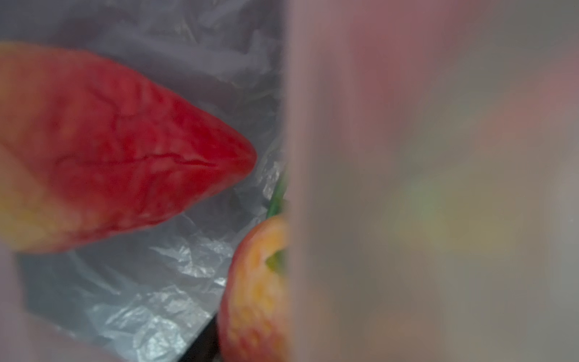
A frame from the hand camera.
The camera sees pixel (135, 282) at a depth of 0.102 metres.
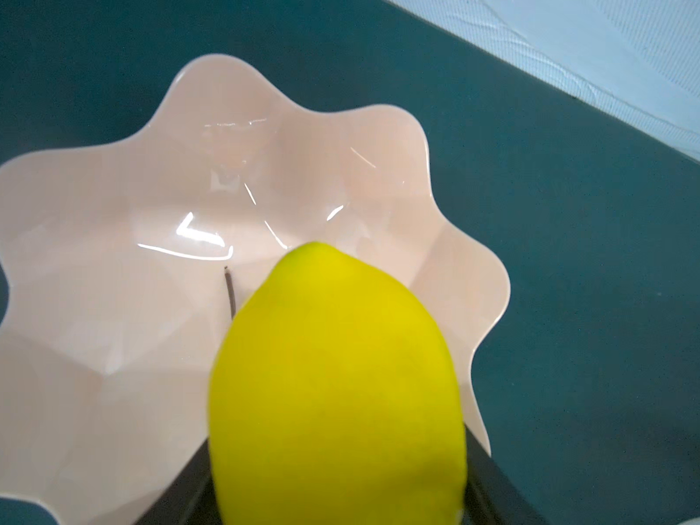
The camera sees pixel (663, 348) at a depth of 0.289 metres.
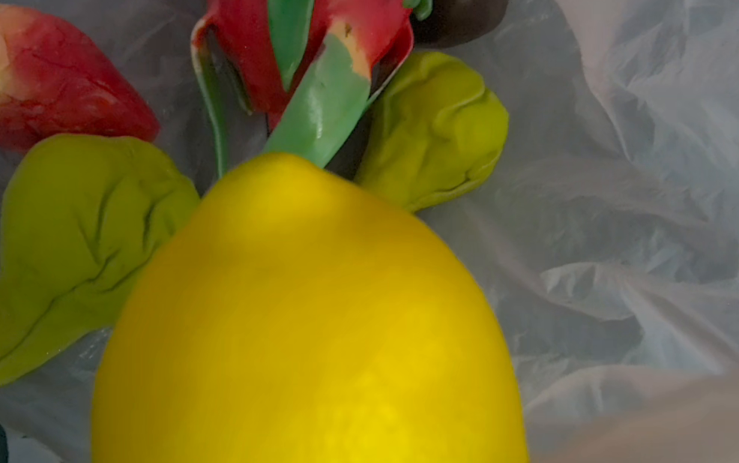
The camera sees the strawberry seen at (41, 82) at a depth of 0.153 metres.
